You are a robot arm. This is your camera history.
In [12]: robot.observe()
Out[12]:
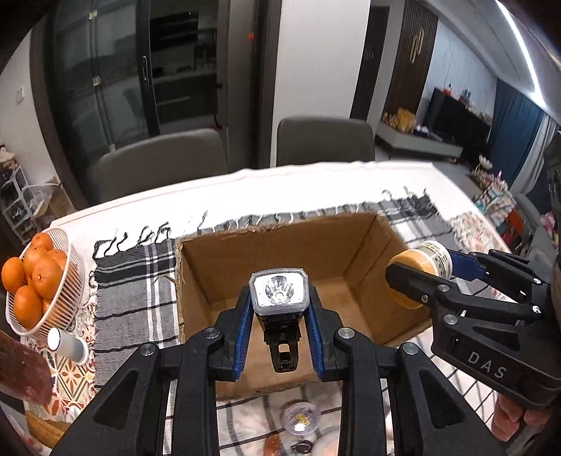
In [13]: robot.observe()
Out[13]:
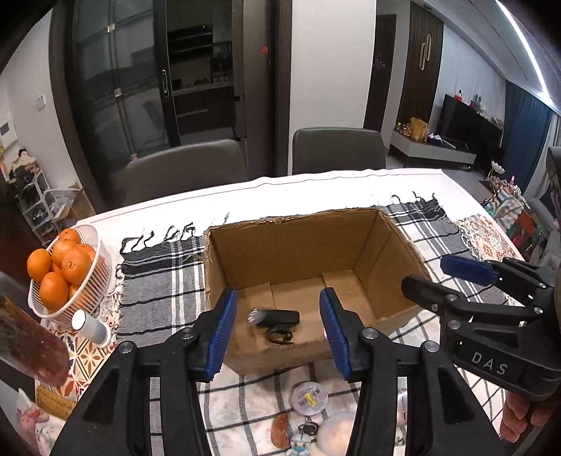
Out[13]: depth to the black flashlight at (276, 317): 11 in
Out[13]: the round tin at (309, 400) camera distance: 9 in
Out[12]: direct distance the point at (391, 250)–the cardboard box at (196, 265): 9 in
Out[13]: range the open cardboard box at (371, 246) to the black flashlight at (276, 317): 7 in
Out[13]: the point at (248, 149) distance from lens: 62 in
